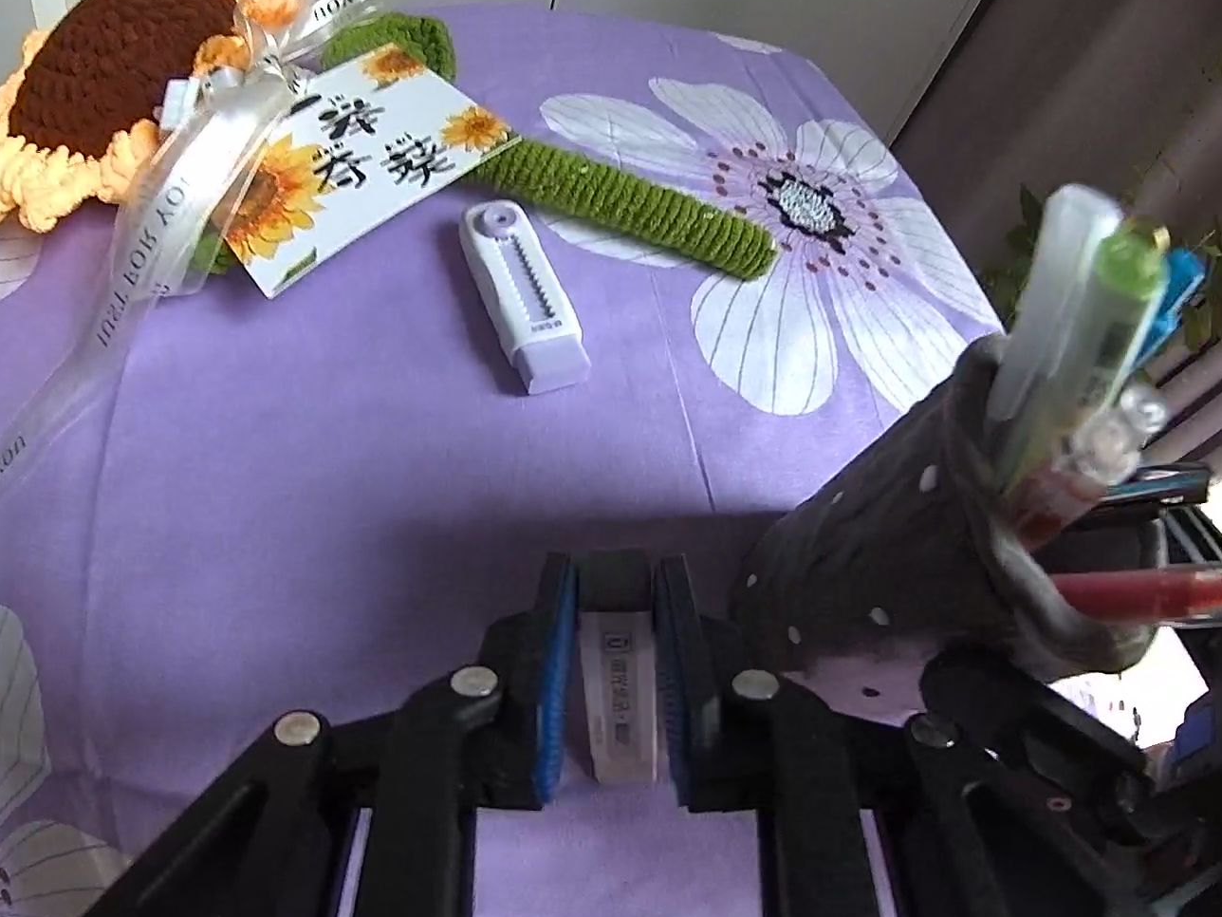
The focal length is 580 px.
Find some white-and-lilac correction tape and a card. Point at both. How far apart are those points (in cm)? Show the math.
White-and-lilac correction tape: at (522, 299), depth: about 18.1 cm
Card: at (356, 166), depth: about 17.5 cm
Offset across the image: about 8.0 cm
Depth offset = 18.1 - 17.5 = 0.6 cm
Total distance = sqrt(offset across the image^2 + depth offset^2) = sqrt(8.0^2 + 0.6^2) = 8.0 cm
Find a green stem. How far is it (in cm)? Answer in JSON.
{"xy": [640, 204], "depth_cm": 20.8}
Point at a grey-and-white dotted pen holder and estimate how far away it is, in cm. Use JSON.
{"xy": [887, 565], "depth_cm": 9.7}
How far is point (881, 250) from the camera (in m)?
0.27
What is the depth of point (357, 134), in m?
0.18
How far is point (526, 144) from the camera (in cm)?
20.0
